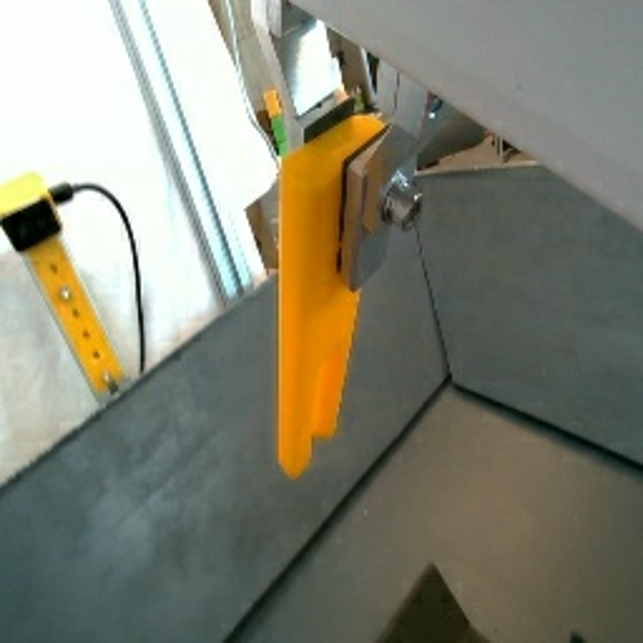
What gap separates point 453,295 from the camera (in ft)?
1.614

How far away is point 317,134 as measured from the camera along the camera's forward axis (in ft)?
0.411

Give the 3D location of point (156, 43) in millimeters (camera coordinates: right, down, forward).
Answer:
(-191, -256, 474)

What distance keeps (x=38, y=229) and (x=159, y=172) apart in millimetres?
151

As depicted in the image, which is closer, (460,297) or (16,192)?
(16,192)

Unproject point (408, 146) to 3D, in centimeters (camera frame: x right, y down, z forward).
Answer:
(2.6, -3.7, 11.0)

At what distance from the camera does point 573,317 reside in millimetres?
378

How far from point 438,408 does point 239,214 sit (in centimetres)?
31.2

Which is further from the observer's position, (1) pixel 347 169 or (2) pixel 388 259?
(2) pixel 388 259

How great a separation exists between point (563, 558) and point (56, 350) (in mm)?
533

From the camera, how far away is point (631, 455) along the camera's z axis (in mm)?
324

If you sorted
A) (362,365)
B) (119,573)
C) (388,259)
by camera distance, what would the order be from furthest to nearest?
(388,259) > (362,365) > (119,573)

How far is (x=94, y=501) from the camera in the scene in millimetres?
359

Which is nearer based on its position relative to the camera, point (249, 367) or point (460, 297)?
point (249, 367)

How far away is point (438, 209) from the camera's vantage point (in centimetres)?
53.9

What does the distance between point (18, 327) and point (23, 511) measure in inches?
6.72

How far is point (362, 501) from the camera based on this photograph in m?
0.402

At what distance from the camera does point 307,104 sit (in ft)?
0.396

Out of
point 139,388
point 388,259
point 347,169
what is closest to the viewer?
point 347,169

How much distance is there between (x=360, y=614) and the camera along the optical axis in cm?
32.3

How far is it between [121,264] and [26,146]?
134 millimetres

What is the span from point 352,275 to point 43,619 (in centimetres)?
35.8

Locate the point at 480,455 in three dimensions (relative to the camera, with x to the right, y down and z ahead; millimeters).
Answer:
(166, 98, 390)
